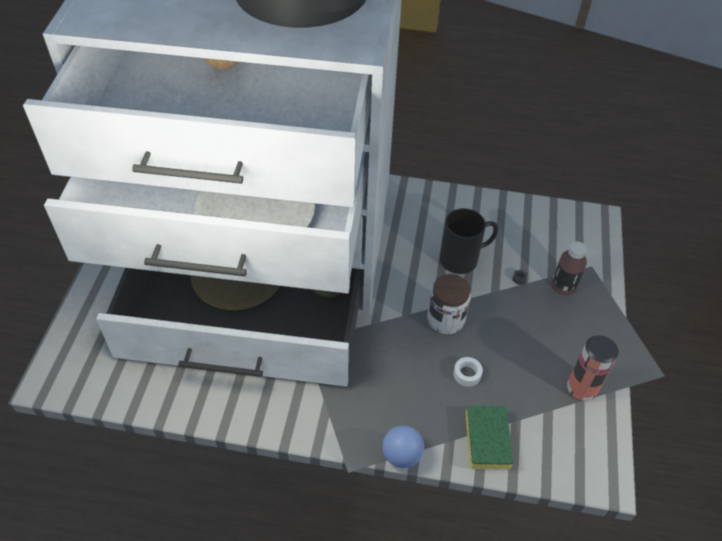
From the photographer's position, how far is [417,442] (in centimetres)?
119.2

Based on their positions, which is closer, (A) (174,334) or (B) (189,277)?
(A) (174,334)

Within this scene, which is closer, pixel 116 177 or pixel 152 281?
pixel 116 177

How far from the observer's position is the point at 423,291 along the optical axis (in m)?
1.452

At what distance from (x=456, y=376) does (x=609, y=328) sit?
31.7 cm

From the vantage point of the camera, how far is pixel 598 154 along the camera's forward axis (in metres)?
3.065

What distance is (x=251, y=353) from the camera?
1257 mm

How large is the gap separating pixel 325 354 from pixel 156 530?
1150 millimetres

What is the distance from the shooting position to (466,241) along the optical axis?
1.403 meters

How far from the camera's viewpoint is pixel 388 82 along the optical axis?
1.145 meters

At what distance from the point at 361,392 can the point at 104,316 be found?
1.472 ft

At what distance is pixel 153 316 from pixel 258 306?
0.190 m

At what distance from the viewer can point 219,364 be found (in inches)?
51.12

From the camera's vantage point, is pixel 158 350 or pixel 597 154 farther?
pixel 597 154

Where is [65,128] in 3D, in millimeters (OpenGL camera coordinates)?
(-374, 181, -959)

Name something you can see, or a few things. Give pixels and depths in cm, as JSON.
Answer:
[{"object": "jar", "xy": [448, 303], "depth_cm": 131.7}, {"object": "sponge", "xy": [489, 437], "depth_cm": 123.7}]

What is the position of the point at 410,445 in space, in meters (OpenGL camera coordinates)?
(0.077, -0.275, -1.184)

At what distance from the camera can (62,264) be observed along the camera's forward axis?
8.708 ft
